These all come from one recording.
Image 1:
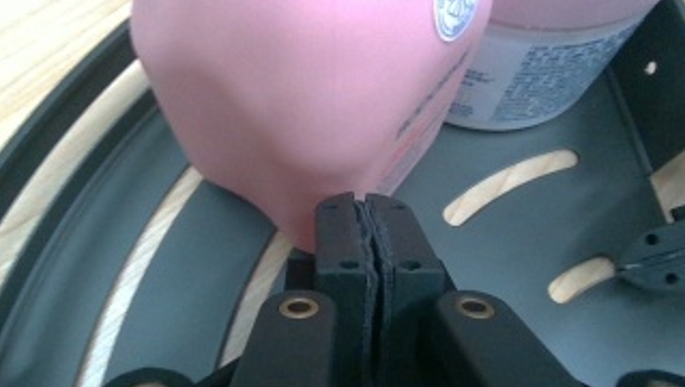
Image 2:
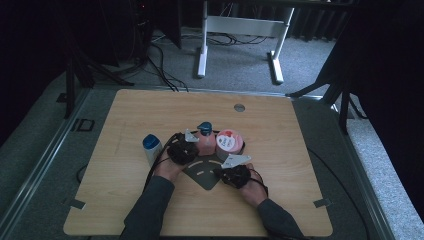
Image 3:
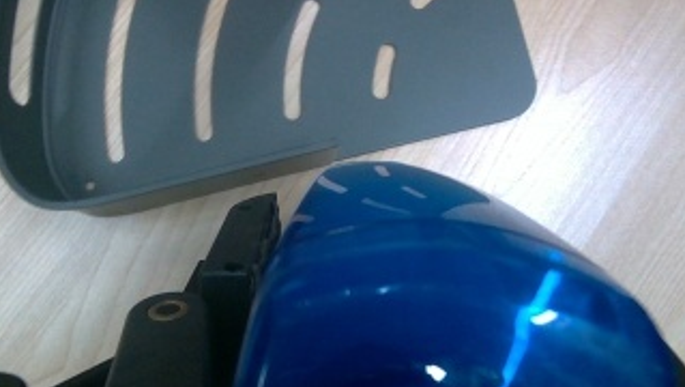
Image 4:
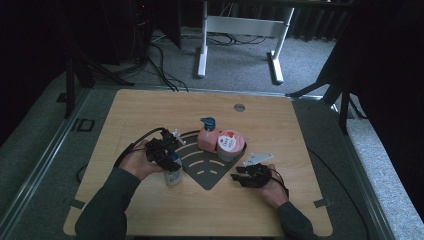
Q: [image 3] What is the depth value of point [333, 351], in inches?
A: The camera is 2.4 in from point [333, 351].
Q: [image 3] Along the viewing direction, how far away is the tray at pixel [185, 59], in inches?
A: Around 8.3 in.
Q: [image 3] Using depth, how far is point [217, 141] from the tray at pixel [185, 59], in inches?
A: 1.6 in
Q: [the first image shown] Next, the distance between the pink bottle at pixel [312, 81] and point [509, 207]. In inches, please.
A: Approximately 3.8 in.
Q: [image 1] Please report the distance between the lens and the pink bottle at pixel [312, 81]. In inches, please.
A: I'd say 3.9 in.
